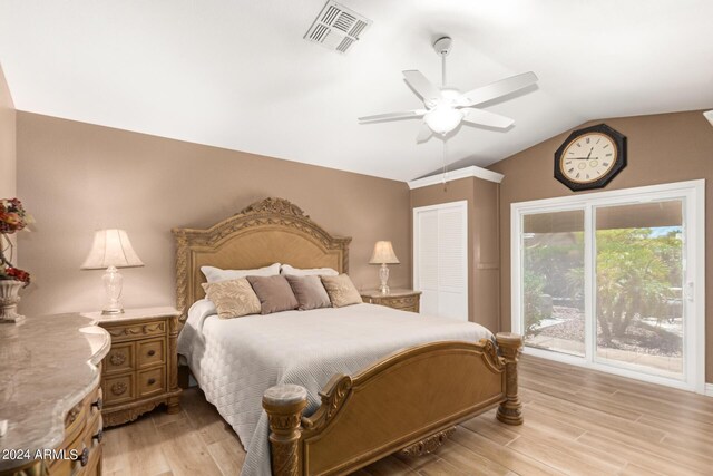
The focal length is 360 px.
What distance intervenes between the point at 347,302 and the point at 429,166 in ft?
7.99

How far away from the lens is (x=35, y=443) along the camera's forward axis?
2.17 ft

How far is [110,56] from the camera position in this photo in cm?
240

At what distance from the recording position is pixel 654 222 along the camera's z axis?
3650mm

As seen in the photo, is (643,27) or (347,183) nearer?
(643,27)

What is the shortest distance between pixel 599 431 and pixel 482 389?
92cm

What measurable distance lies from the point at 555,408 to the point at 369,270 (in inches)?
103

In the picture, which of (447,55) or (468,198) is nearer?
(447,55)

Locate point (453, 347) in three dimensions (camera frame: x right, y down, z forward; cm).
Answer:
(62, 69, 228)

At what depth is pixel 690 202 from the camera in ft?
11.1

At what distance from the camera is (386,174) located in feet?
16.3

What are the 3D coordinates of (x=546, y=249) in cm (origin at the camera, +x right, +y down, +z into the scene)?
(237, 14, 448)

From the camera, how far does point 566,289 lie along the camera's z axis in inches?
168

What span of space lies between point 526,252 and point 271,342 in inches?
148

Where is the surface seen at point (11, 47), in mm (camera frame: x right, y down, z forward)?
(-2139, -1182, 2230)

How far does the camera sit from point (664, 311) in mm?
3576

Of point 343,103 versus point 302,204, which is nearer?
point 343,103

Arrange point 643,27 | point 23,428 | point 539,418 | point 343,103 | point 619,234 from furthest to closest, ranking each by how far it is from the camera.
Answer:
point 619,234, point 343,103, point 539,418, point 643,27, point 23,428

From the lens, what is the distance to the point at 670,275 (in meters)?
3.55

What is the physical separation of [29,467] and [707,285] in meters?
4.62

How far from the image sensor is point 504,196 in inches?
191

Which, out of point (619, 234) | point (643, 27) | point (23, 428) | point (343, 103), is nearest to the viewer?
point (23, 428)

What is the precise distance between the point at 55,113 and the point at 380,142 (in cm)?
296
